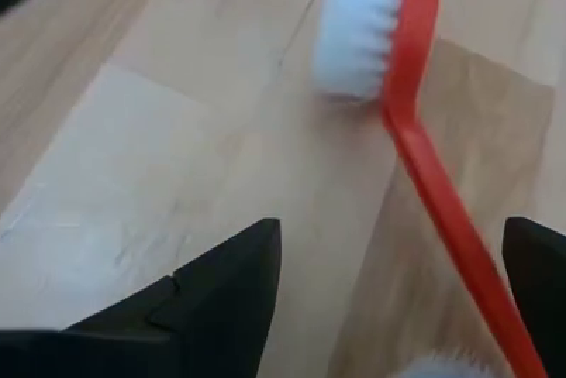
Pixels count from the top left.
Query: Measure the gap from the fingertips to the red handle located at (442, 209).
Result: 15 mm.
